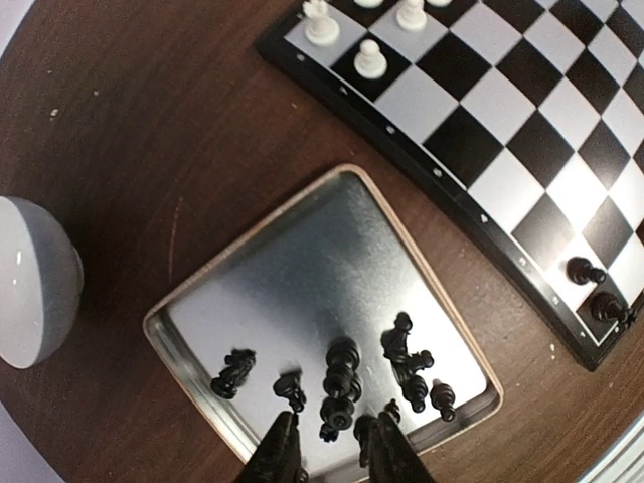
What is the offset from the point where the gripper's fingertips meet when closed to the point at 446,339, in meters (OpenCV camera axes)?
(0.065, -0.003, 0.089)

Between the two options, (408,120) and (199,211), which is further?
(199,211)

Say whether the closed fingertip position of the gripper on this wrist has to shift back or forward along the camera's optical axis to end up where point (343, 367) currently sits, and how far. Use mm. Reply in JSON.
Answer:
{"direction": "forward", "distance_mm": 76}

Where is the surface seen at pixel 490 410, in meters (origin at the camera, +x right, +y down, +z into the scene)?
(0.094, 0.093, 0.170)

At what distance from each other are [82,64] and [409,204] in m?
0.280

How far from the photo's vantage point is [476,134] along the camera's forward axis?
0.155 metres

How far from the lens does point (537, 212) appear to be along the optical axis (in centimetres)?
15.5

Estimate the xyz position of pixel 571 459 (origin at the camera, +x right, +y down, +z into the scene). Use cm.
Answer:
(18.1, 15.7, 17.9)

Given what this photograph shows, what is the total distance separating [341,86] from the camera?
0.161 meters

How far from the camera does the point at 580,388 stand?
0.175 metres

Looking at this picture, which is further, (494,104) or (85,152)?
(85,152)

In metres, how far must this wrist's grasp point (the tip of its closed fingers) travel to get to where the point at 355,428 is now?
0.115

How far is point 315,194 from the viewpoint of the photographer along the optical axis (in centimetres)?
18.3

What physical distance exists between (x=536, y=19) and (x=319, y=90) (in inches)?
5.44

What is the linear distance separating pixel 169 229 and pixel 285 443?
166 millimetres

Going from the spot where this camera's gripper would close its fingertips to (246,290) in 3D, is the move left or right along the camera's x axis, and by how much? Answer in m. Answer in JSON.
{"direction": "left", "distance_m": 0.051}

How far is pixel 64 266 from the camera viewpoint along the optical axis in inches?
6.70

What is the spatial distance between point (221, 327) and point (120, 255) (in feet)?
0.300

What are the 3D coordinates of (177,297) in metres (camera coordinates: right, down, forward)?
(-0.098, 0.029, 0.200)

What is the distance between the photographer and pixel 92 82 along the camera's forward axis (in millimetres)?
198

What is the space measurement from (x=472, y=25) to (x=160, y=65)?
200 millimetres

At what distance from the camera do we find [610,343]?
0.154 meters

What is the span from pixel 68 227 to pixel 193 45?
0.547 feet

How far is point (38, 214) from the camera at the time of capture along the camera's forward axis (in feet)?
0.529
